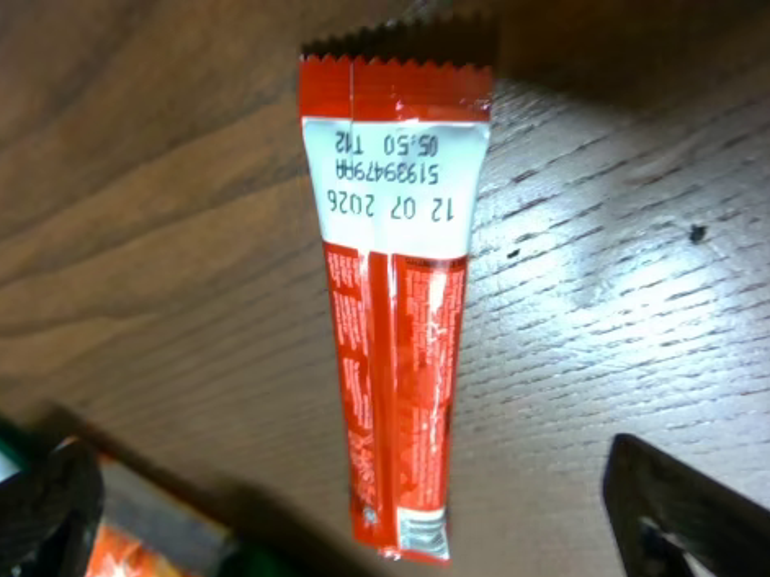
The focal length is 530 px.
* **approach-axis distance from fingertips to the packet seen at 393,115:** 0.021 m
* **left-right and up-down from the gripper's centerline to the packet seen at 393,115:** 0.008 m right, 0.061 m up
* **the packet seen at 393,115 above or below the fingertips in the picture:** above
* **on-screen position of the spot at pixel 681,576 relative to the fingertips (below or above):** below
